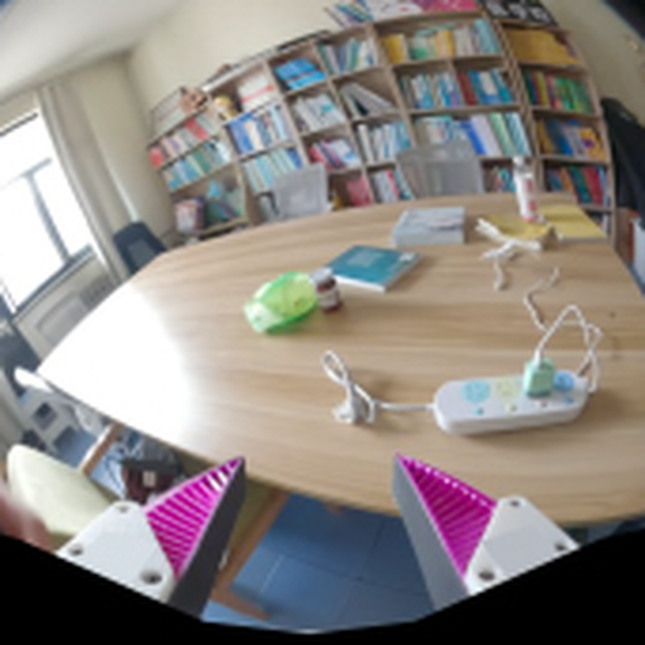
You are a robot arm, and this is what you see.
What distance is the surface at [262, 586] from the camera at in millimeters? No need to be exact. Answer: 946 millimeters
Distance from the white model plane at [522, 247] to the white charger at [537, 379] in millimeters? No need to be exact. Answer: 530 millimeters
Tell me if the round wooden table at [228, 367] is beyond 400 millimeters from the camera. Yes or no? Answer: yes
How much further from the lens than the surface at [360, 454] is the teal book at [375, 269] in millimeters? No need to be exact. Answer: 390 millimeters
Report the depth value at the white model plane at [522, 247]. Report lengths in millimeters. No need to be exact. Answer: 736 millimeters
